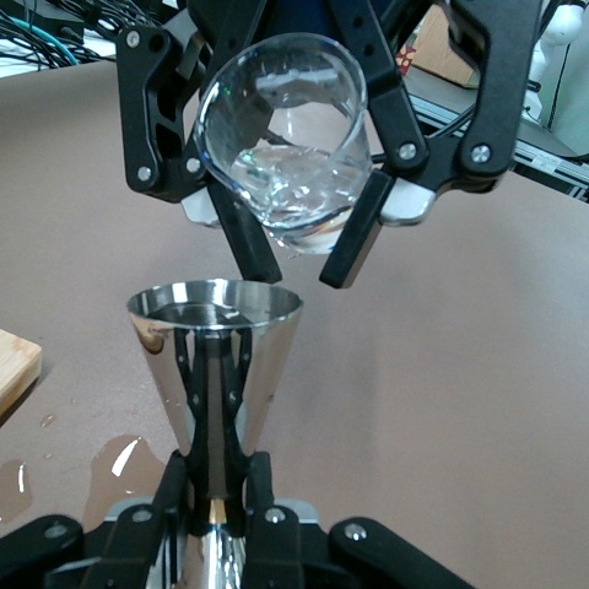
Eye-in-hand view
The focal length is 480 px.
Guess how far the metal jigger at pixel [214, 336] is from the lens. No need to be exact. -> 11 centimetres.
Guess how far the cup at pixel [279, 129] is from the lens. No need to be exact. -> 16 centimetres.
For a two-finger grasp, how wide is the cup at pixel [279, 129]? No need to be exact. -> 6 centimetres.
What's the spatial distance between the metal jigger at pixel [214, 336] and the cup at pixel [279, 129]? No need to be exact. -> 9 centimetres.
